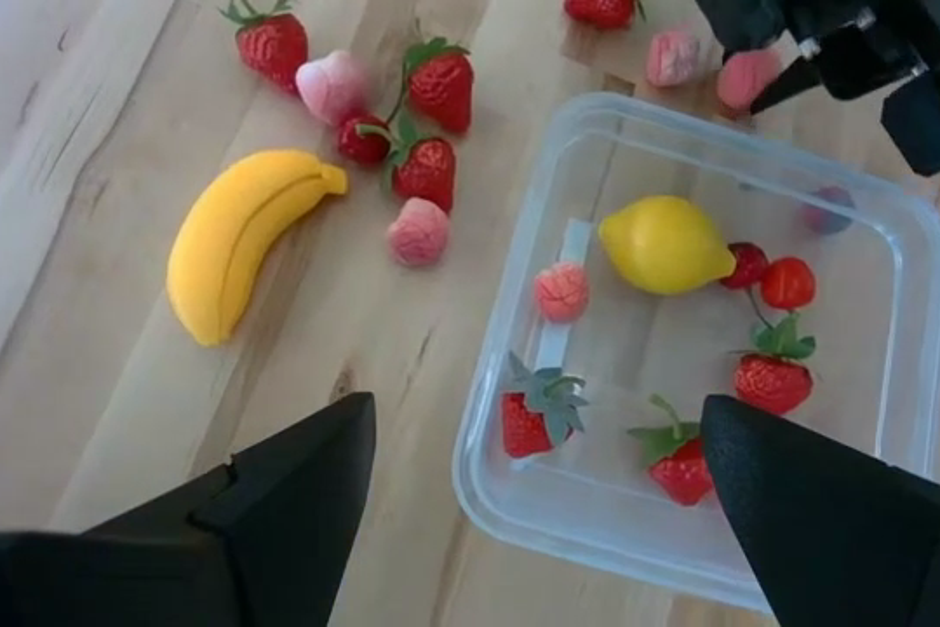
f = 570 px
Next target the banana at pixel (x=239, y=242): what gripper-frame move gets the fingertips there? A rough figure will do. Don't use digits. Four inches to the left, zero inches up, five inches forward.
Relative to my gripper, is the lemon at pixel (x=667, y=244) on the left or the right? Right.
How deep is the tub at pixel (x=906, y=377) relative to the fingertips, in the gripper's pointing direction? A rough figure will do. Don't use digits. Six inches.
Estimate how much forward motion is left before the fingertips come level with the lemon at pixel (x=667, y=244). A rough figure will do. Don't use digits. Five inches.
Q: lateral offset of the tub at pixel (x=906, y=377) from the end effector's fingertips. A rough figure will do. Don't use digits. Eight inches to the right.
